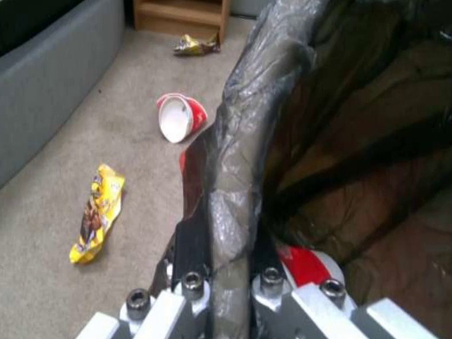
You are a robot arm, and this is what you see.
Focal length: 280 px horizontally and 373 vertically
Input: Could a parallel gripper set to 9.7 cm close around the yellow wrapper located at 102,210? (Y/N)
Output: Y
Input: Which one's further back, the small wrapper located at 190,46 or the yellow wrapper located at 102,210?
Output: small wrapper
